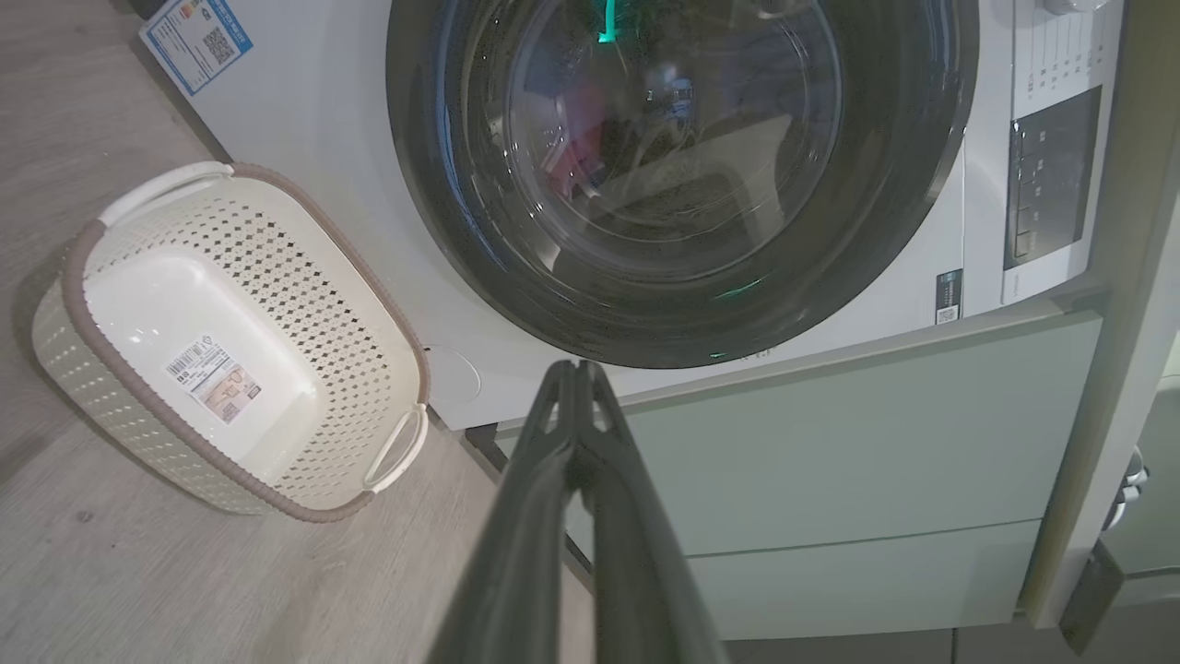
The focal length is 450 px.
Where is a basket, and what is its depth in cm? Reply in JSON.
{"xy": [223, 337], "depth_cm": 46.5}
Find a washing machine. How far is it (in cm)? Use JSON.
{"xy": [686, 190], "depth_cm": 45.9}
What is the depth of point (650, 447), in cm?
67.1
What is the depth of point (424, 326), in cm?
59.5
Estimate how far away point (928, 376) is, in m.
0.535
